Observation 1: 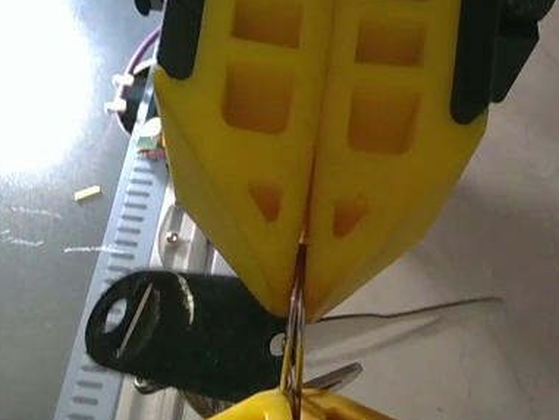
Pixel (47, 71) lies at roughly 520 millimetres from the camera.
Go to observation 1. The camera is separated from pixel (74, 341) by 421 millimetres.
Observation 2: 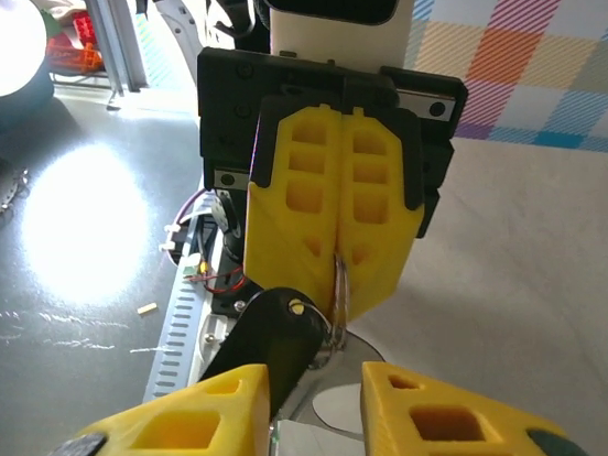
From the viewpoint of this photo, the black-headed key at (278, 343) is 106 millimetres away.
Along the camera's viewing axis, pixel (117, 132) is 660 millimetres out.
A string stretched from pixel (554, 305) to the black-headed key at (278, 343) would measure 546 millimetres.
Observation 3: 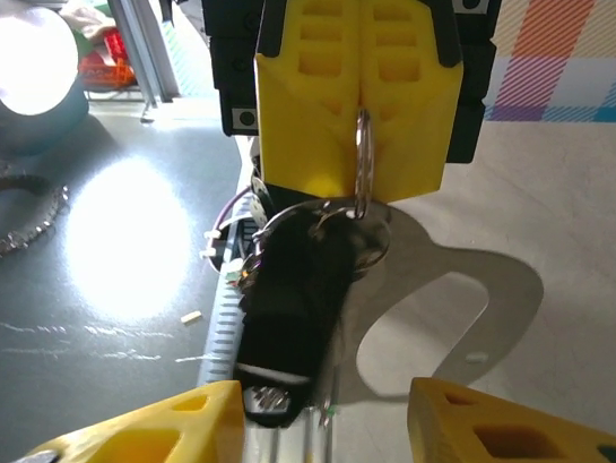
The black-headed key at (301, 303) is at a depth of 93 millimetres.
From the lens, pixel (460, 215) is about 570 millimetres away.
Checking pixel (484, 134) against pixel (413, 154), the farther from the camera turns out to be pixel (484, 134).
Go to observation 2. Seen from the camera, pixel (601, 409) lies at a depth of 465 millimetres.
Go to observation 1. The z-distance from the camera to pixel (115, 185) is 476 millimetres.
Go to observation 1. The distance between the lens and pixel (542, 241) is 475 millimetres.
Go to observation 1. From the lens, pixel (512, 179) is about 499 millimetres away.
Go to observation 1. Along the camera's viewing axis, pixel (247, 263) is 87 millimetres out.
